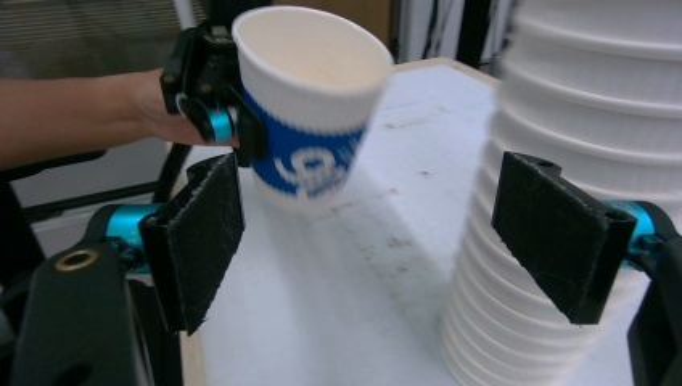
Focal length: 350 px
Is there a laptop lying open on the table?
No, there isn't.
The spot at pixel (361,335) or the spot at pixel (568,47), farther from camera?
spot at pixel (361,335)
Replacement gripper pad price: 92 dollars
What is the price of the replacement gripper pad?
92 dollars.
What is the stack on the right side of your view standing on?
A white tabletop.
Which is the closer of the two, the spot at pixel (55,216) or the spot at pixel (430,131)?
spot at pixel (430,131)
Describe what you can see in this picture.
A person's arm extends in from the left by a black gripper holding a blue and white paper cup over a white tabletop, with a tall stack of white cups on the right and your own black gripper fingers in front.
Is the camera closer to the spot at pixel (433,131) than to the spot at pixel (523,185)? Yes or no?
no
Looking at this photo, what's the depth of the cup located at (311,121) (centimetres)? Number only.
15.8
